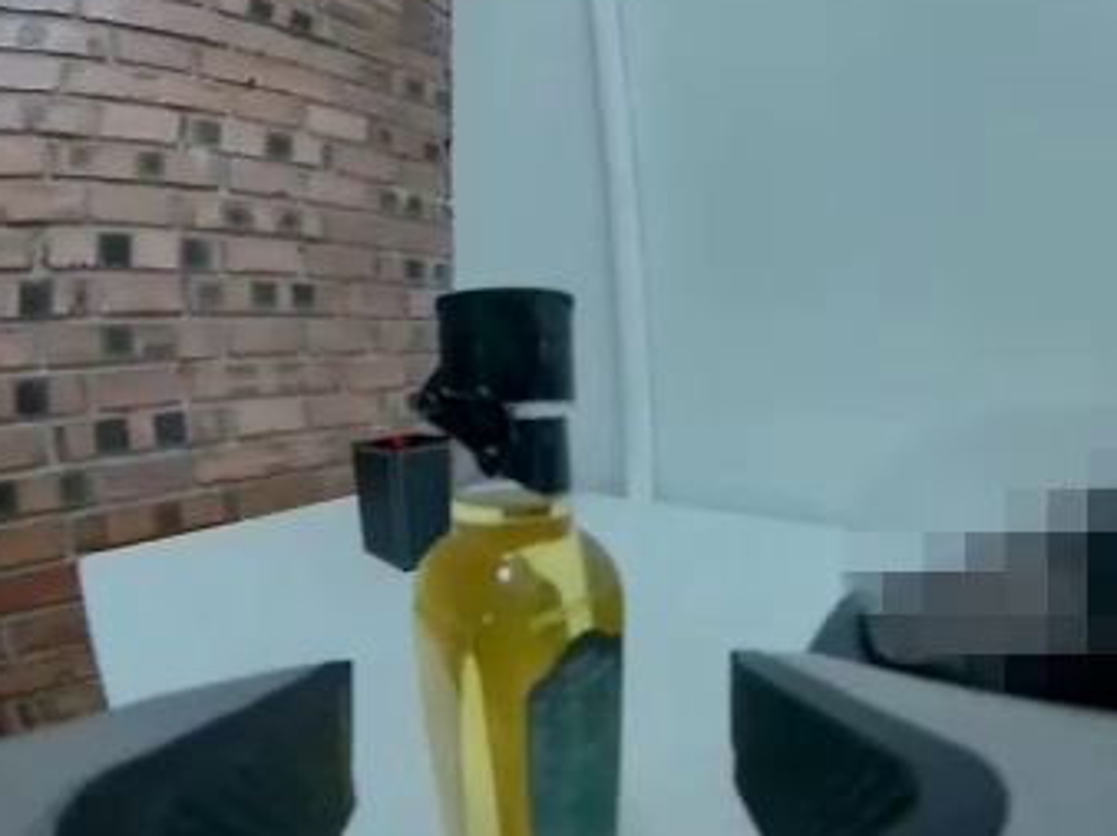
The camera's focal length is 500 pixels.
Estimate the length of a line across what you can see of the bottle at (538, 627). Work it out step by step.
Physical span ≈ 4.5 cm
Endpoints: (418, 627), (622, 627)
Span in the image = 622 − 418 = 204 px
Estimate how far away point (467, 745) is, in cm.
9.8
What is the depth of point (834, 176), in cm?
47.0
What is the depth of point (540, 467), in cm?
10.5
